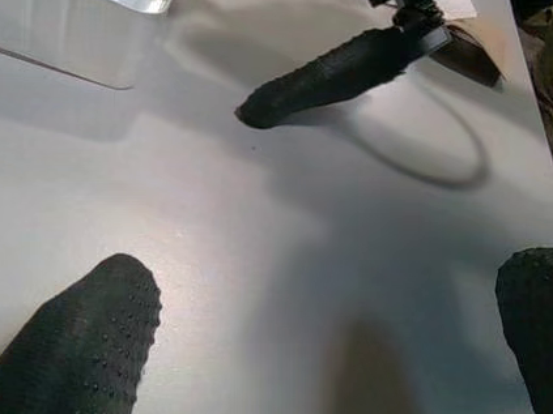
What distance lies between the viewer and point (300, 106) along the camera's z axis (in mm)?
185

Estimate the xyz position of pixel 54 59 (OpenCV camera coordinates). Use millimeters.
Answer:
(-65, -43, 159)

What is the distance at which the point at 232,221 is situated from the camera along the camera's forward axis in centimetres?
14.3

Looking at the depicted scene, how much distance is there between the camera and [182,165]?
15.0cm

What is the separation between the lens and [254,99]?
179 millimetres

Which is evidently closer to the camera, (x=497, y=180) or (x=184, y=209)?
(x=184, y=209)

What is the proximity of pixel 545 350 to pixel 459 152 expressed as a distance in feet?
0.470

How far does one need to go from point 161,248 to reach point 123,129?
4.0 centimetres

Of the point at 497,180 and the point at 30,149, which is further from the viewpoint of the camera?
the point at 497,180

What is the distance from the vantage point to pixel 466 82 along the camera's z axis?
10.43 inches

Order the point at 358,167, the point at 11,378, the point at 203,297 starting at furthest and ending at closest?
the point at 358,167 → the point at 203,297 → the point at 11,378

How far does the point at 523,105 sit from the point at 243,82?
0.554ft

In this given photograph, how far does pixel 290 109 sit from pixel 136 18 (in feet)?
0.185

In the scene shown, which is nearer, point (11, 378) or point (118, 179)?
point (11, 378)

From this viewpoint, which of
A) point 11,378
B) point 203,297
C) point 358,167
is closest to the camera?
point 11,378

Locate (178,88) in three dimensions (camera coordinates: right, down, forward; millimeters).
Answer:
(-31, -37, 171)

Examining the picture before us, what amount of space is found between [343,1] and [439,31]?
0.239 ft

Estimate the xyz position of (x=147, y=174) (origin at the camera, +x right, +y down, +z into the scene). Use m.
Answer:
(-0.034, -0.009, 0.142)

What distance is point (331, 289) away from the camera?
137mm

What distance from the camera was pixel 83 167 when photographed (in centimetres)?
13.5

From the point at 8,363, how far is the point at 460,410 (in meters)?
0.101

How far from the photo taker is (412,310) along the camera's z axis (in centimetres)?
14.2

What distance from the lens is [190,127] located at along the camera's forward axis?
0.161 metres
